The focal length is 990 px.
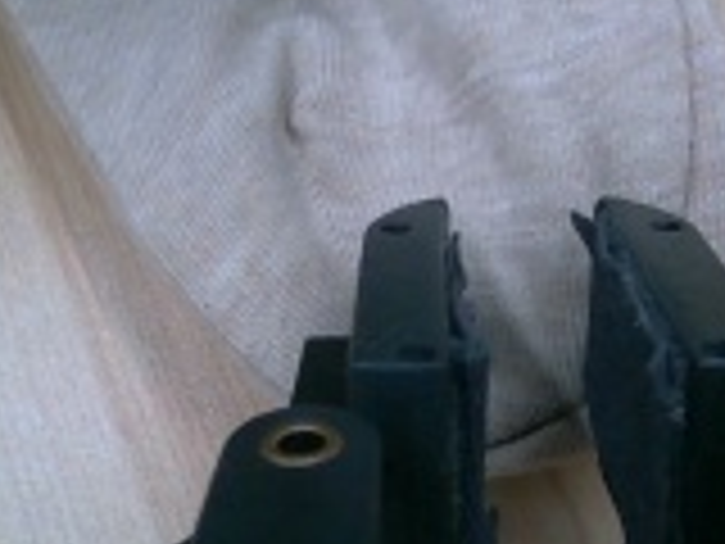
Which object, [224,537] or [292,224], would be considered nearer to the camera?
[224,537]

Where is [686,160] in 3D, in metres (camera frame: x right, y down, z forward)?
(0.034, -0.012, 0.099)

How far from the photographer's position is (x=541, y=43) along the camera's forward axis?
9.9 centimetres

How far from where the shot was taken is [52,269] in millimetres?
133

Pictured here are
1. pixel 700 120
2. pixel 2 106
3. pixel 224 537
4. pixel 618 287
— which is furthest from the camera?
pixel 2 106

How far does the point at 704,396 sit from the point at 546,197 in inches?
1.34

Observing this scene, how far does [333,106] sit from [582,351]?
3.7 cm

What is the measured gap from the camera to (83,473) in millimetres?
121

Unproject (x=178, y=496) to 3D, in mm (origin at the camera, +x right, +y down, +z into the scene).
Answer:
(-21, 26, 118)

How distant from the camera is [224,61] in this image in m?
0.113

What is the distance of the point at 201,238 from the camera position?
0.110m

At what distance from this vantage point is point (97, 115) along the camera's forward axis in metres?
0.123

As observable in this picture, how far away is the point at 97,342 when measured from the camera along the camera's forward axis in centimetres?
12.8

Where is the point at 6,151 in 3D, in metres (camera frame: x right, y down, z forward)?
(-0.050, -0.017, 0.142)

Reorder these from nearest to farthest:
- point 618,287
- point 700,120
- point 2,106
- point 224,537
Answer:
point 224,537
point 618,287
point 700,120
point 2,106

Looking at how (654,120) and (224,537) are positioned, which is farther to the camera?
(654,120)

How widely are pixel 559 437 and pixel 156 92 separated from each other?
61 mm

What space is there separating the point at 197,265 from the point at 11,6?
67 mm

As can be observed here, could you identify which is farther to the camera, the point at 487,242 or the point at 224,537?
the point at 487,242

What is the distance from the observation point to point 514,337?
0.312 feet

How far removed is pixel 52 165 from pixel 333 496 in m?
0.094

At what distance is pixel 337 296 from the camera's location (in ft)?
0.336
